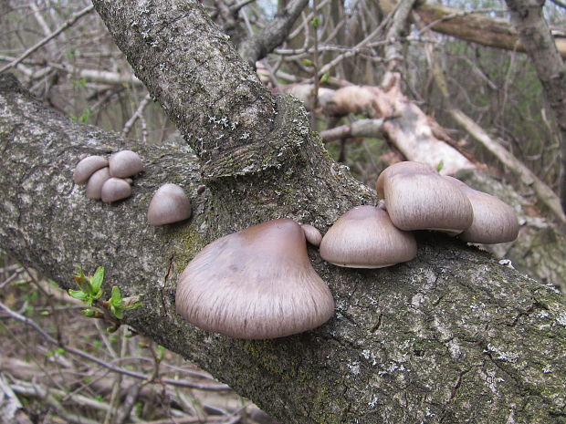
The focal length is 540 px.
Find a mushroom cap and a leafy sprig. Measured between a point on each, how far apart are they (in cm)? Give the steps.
Mushroom cap: at (256, 284), depth ≈ 26.1 cm
Leafy sprig: at (102, 306), depth ≈ 32.3 cm
Offset across the image ≈ 9.7 cm
Depth offset = 32.3 − 26.1 = 6.2 cm
Straight-line distance = √(offset across the image² + depth offset²) = √(9.7² + 6.2²) = 11.5 cm
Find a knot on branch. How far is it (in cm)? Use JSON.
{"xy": [265, 146], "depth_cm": 29.5}
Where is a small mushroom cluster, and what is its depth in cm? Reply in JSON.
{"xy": [108, 175], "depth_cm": 36.8}
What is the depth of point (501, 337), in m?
0.259
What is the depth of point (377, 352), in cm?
26.6
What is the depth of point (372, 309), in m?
0.276
